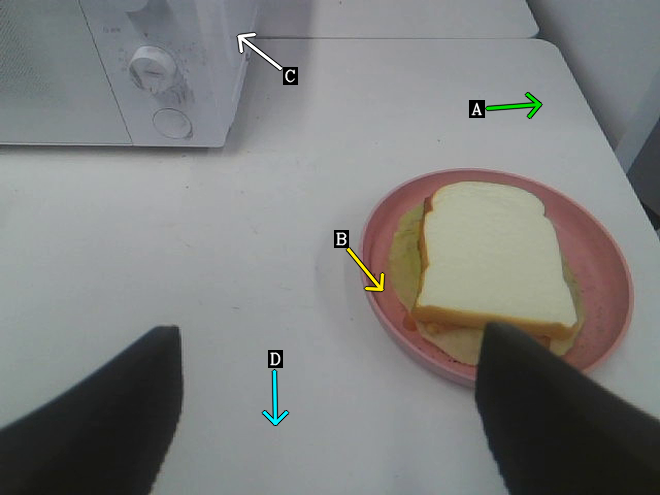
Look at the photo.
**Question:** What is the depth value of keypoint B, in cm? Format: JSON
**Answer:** {"value_cm": 40.8}

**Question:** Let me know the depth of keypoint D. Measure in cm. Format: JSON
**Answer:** {"value_cm": 35.0}

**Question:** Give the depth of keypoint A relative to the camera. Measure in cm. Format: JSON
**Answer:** {"value_cm": 59.4}

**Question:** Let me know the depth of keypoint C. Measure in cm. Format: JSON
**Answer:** {"value_cm": 58.2}

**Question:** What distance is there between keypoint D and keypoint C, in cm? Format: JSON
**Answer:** {"value_cm": 42.2}

